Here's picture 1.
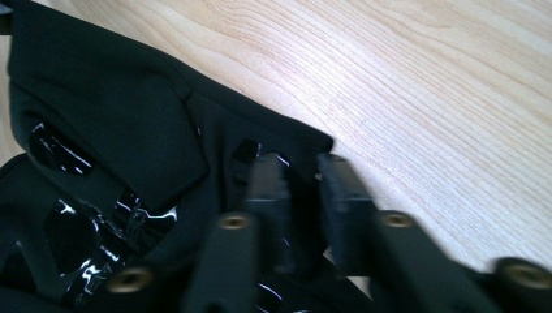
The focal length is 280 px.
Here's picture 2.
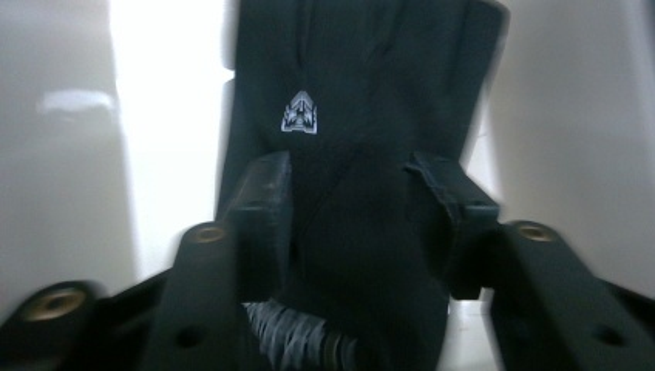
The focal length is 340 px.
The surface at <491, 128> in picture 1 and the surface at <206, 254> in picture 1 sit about 15.4 centimetres from each other.
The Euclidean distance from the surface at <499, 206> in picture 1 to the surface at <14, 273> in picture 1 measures 23.2 centimetres.
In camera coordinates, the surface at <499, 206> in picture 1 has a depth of 12.8 centimetres.
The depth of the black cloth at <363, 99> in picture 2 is 13.1 centimetres.
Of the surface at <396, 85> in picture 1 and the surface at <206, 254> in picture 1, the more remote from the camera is the surface at <396, 85> in picture 1.
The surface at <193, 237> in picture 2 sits 7.4 centimetres from the camera.
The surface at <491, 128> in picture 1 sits 14.3 centimetres from the camera.
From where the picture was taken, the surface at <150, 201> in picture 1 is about 14.5 centimetres away.
